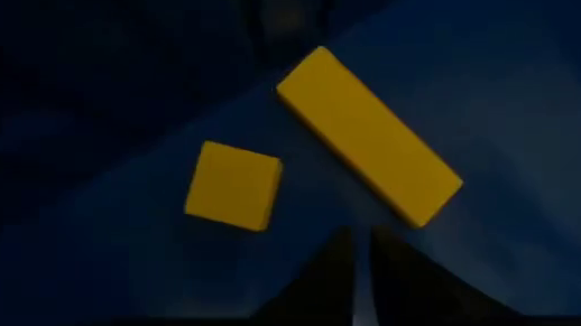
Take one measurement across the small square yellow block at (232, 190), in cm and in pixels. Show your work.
Physical size ≈ 2.7 cm
Edge pixels: (224, 222), (243, 149)
Size in the image = √((243 − 224)² + (222 − 149)²) = 75 px
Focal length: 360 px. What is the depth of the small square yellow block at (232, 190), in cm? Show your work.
Depth = focal length × physical size ÷ size in the image = 360 × 2.7 ÷ 75 = 13.0 cm
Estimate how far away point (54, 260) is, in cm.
14.7
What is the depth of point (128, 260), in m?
0.147
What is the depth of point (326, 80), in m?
0.149
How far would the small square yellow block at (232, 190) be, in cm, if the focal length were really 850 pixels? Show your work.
Depth = focal length × physical size ÷ size in the image = 850 × 2.7 ÷ 75 = 30.6 cm
